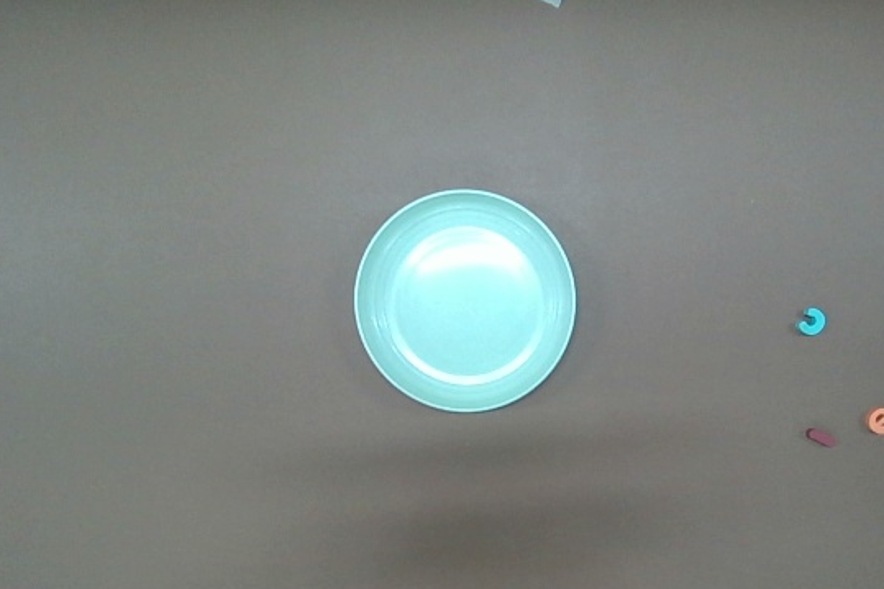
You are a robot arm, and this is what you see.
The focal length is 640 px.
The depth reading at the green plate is 587 millimetres.
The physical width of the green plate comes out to 198 millimetres.
